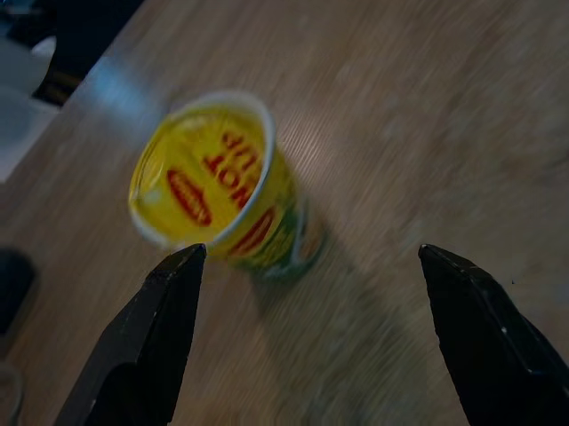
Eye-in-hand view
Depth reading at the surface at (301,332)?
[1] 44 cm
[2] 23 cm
[2]
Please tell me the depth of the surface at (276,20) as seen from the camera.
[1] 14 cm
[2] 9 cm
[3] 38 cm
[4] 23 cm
[3]
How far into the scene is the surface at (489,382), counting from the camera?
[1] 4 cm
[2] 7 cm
[2]
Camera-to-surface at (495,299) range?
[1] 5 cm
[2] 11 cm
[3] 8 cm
[3]
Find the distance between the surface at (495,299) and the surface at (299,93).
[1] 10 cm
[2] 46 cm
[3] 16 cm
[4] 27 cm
[4]
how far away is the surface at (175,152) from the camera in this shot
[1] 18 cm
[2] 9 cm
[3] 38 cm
[1]
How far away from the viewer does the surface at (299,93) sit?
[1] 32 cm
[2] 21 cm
[1]
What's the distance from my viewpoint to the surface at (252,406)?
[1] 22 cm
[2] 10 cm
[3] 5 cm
[1]
